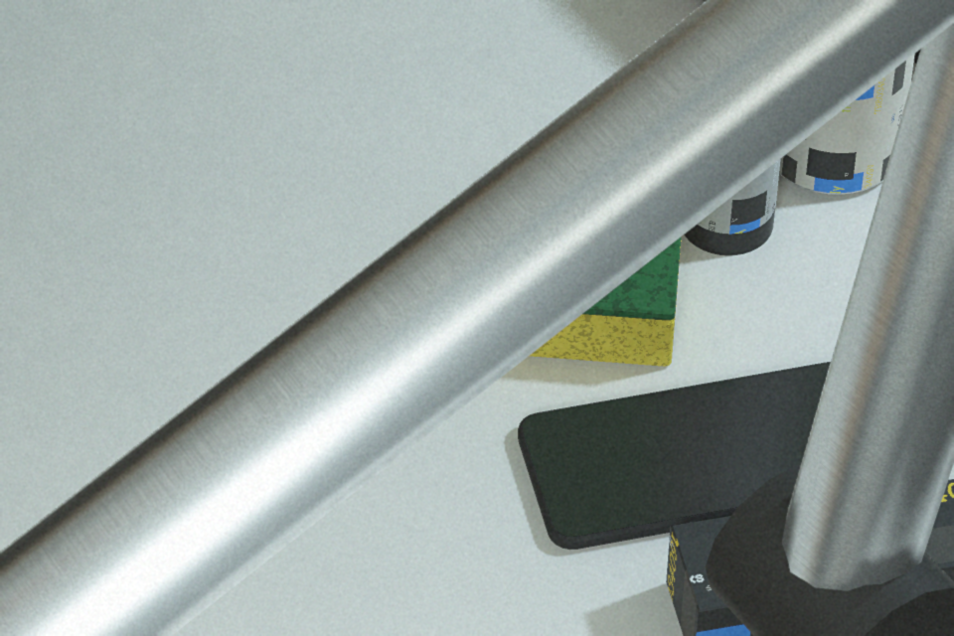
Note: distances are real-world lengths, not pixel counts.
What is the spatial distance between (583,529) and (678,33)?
0.494m

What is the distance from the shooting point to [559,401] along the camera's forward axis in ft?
5.310

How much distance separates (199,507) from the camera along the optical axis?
1.072m

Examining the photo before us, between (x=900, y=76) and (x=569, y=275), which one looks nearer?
(x=569, y=275)

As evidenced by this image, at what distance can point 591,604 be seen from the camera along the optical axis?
1.542m

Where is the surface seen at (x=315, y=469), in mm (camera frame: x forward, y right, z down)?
(1077, -48, 45)

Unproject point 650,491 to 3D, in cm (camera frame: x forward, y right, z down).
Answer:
(157.4, 7.6, 7.6)

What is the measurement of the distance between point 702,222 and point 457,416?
0.506ft

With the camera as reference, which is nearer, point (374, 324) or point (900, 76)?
point (374, 324)

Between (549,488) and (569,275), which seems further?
(549,488)

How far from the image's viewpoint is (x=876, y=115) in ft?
5.470

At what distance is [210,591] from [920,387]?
0.291 metres

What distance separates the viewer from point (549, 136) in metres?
1.094

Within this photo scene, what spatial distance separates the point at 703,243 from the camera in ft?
5.507

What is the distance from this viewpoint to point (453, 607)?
60.64 inches

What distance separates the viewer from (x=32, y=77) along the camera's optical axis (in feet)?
5.759

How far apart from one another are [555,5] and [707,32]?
0.706 m

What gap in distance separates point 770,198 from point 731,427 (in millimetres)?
125

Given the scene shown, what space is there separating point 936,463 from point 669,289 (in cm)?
34.9

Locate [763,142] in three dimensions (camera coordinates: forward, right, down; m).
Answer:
(1.092, 0.087, -0.053)

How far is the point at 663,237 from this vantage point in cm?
109.5
